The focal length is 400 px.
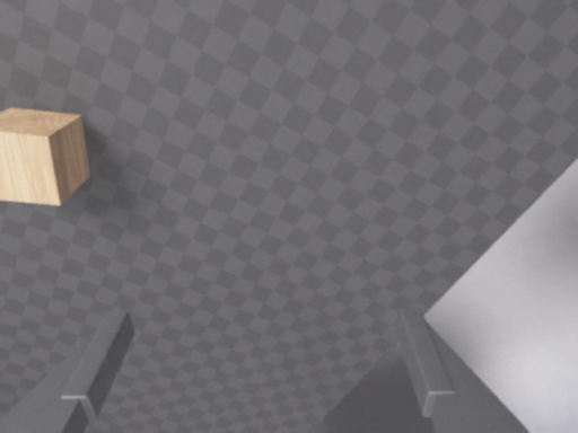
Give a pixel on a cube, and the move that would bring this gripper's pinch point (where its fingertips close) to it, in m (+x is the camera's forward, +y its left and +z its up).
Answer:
(41, 156), offset (0.025, 0.099, 0.065)

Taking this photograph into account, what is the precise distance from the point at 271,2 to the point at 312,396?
0.27m

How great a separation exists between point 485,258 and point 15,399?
3.912 ft

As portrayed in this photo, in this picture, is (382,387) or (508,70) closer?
(508,70)

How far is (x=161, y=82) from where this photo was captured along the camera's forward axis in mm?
191

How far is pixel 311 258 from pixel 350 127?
8.4 centimetres

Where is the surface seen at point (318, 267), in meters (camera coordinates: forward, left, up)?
(0.248, -0.019, -0.032)

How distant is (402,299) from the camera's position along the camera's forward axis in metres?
0.26

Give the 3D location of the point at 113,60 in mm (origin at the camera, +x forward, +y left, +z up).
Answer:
(185, 82, 73)

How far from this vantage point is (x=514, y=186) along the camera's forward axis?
223 mm

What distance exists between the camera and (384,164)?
0.703 ft

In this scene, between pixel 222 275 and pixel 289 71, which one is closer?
pixel 289 71

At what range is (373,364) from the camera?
0.963 feet

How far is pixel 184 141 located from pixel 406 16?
4.81 inches

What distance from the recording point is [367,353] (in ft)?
0.94

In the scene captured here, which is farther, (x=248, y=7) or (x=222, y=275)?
(x=222, y=275)

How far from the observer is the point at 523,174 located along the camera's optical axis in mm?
219

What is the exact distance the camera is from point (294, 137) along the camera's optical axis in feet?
0.68
